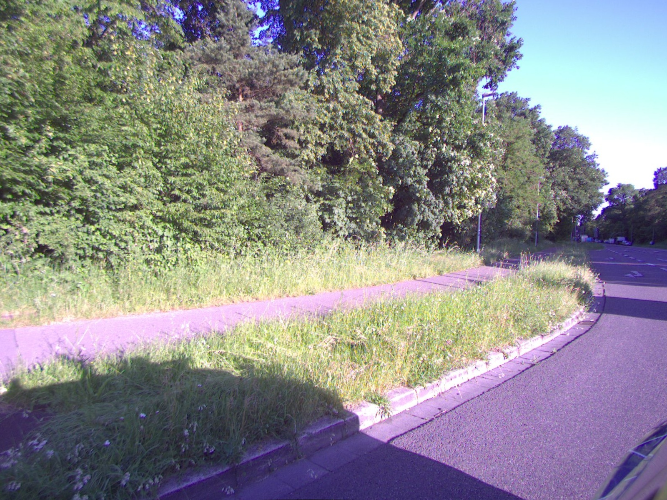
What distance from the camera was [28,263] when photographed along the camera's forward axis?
706 cm

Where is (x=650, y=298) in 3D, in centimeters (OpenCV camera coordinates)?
(822, 122, 1129)

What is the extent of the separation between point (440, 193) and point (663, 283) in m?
8.22

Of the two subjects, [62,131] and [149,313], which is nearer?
[149,313]

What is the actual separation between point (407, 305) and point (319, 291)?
359cm

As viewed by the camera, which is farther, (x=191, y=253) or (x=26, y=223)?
(x=191, y=253)

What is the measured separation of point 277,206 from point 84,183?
5632 millimetres

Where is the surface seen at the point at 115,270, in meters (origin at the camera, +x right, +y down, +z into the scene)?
(-4.14, 0.38, 7.62)

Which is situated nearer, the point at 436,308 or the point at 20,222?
the point at 436,308

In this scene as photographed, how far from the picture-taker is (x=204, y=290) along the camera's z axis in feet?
26.5

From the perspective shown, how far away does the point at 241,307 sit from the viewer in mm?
7376

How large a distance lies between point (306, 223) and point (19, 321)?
7.82m

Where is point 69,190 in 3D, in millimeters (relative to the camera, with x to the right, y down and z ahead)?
(-4585, -997, 6922)

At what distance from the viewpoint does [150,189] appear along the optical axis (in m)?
10.1

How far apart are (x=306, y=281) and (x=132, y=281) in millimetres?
3866

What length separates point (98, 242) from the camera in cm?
727

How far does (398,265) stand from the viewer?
44.6 ft

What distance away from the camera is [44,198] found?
709 cm

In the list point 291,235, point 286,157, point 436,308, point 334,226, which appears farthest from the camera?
point 286,157

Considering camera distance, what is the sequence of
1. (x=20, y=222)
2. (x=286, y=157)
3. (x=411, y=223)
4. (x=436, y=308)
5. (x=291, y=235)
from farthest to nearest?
(x=411, y=223), (x=286, y=157), (x=291, y=235), (x=20, y=222), (x=436, y=308)

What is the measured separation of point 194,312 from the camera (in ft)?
22.3

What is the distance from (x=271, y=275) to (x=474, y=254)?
12.8 m

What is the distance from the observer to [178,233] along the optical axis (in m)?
8.88
